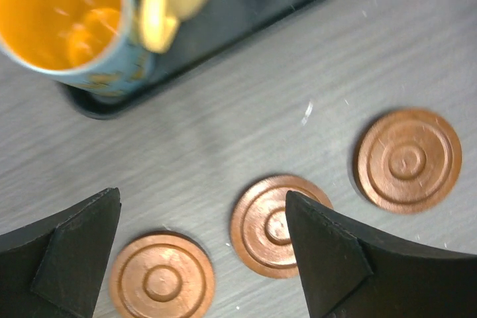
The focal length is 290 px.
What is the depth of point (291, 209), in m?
0.139
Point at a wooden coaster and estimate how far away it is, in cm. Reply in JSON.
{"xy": [260, 236], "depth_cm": 29.6}
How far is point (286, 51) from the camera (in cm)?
28.6
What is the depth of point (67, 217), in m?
0.101
